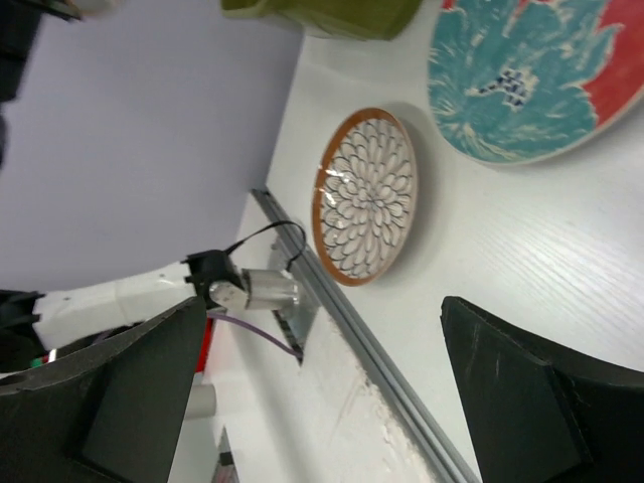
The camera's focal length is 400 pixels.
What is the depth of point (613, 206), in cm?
25.2
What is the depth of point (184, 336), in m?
0.126
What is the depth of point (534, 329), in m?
0.292
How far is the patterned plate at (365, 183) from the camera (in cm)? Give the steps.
Physical size: about 19.5 cm
Edge pixels: (352, 285), (376, 109)
Size in the image = sqrt((376 - 352)^2 + (285 - 109)^2) = 178 px
Distance = focal length * physical size / size in the image = 400 * 19.5 / 178 = 43.8 cm
